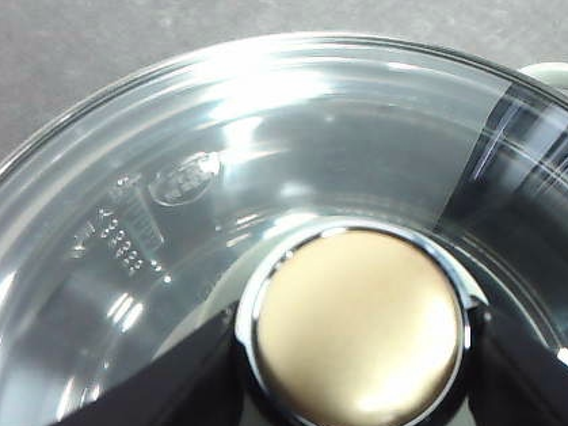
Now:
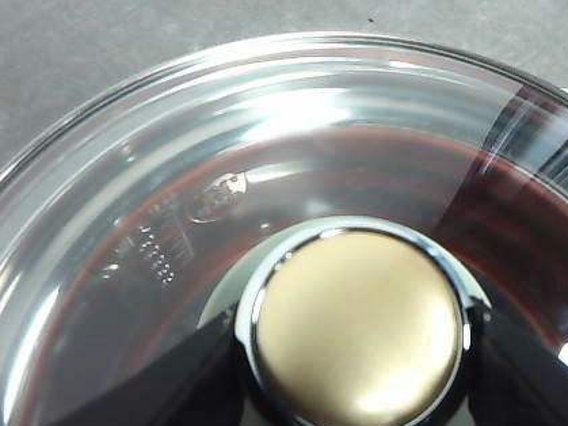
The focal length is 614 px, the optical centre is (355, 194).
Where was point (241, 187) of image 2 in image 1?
[214, 168]
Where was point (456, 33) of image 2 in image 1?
[442, 8]
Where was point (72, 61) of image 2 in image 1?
[35, 35]
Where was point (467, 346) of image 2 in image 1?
moved
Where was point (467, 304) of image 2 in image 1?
moved
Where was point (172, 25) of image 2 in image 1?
out of view
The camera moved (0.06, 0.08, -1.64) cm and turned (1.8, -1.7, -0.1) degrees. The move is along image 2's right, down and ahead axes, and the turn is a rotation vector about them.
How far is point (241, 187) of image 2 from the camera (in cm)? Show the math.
In image 1: (214, 168)
Lens distortion: small
Corrected for the turn = (214, 168) rotated by (-1.8, 1.7, 0.1) degrees = (233, 187)
Shift in x = 233 − 241 = -8 px, too small to triangulate
Estimated depth ≈ 19.2 cm
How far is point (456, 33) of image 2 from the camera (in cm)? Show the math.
In image 1: (442, 8)
Lens distortion: small
Corrected for the turn = (442, 8) rotated by (-1.8, 1.7, 0.1) degrees = (460, 28)
Shift in y = 28 − 33 = -5 px, too small to triangulate
Estimated depth ≈ 44.0 cm
